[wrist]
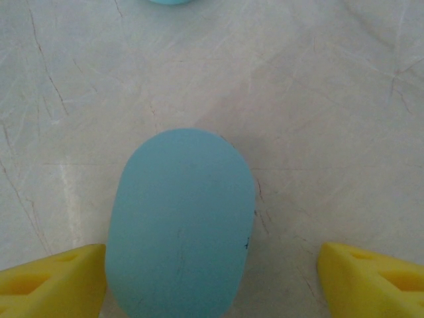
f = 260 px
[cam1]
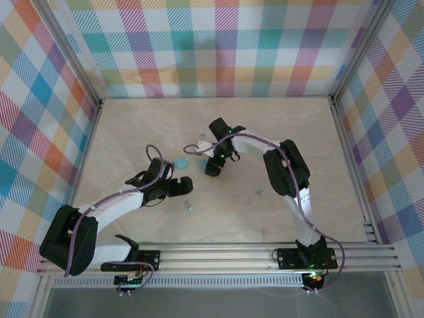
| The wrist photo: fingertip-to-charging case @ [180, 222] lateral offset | left 1 cm |
